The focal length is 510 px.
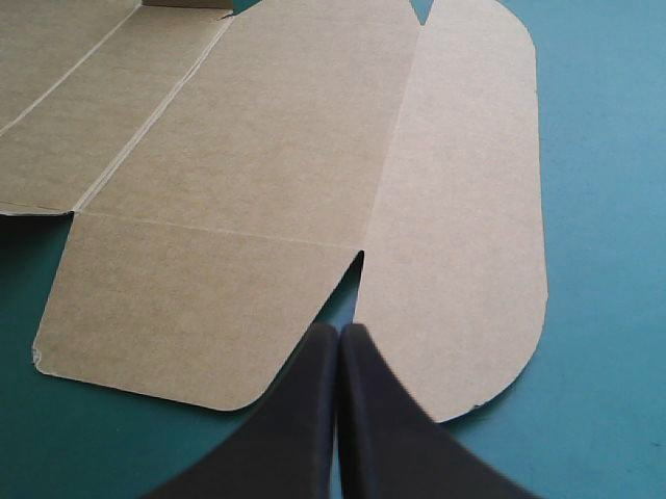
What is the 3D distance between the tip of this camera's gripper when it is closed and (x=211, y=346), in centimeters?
15.1

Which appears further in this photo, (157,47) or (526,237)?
(157,47)

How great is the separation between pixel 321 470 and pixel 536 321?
0.750 ft

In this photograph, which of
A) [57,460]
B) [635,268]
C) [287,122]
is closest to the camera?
[57,460]

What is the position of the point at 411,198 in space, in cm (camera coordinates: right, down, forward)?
(5.1, -1.7, 32.8)

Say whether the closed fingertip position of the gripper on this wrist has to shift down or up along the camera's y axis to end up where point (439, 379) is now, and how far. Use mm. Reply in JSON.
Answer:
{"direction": "down", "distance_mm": 41}

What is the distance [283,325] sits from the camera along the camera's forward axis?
265 millimetres

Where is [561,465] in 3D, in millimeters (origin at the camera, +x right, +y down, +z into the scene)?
(97, 102, 220)

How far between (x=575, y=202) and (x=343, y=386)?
279mm

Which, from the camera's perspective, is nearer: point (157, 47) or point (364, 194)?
point (364, 194)

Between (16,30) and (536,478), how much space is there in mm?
537

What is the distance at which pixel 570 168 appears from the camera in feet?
1.14

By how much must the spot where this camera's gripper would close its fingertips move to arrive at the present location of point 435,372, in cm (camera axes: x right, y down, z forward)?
(4.8, 3.9, 12.5)

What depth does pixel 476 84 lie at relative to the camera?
0.42m

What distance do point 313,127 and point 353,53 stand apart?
0.360ft

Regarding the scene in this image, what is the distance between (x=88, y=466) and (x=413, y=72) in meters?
0.35

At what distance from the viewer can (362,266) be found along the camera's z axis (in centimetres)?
29.0

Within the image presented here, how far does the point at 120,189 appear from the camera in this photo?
1.094 feet

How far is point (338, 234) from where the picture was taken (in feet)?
1.01

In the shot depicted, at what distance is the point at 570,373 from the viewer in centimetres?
24.8

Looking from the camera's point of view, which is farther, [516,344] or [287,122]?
[287,122]

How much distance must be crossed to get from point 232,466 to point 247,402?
0.18m

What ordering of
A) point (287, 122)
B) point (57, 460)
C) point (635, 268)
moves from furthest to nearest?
point (287, 122) → point (635, 268) → point (57, 460)

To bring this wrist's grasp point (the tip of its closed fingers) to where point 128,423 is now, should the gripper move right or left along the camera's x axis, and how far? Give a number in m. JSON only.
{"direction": "left", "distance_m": 0.093}

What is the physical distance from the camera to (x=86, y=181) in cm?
33.8

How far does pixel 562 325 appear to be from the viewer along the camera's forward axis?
10.44 inches

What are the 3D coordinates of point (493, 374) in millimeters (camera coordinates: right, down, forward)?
(77, 71, 247)
